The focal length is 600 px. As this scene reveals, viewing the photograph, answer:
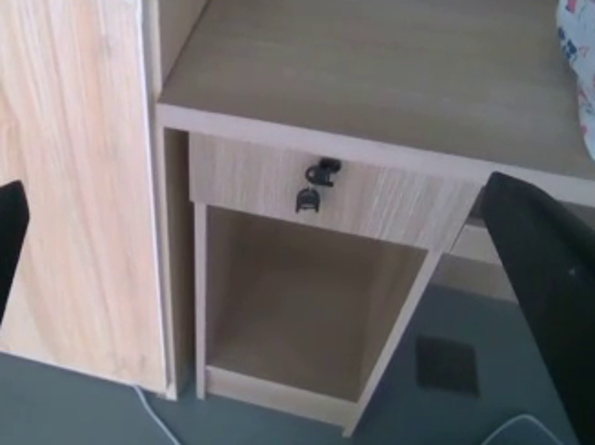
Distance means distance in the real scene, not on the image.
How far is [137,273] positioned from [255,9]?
0.342 meters

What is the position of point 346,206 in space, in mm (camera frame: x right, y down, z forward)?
(47, -16, 620)

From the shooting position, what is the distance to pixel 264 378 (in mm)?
964

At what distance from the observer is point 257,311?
103.4 centimetres

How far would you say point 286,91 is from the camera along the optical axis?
0.572 m

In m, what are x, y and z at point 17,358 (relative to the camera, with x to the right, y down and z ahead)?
(-0.507, 0.250, 1.014)

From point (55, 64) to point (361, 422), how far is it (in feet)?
2.604

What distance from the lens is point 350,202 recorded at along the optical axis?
0.615 meters

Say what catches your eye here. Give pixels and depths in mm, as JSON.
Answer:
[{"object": "table", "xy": [377, 49], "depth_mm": 633}]

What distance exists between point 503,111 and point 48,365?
84.6cm

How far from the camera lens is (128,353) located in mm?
875

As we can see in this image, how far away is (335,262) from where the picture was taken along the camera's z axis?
1.120m

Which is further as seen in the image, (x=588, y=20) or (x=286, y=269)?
(x=286, y=269)

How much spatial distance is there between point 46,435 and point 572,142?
0.869 metres

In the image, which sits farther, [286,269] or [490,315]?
[490,315]

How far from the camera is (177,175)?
643mm

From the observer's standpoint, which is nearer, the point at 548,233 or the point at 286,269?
the point at 548,233

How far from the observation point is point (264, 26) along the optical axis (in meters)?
0.639
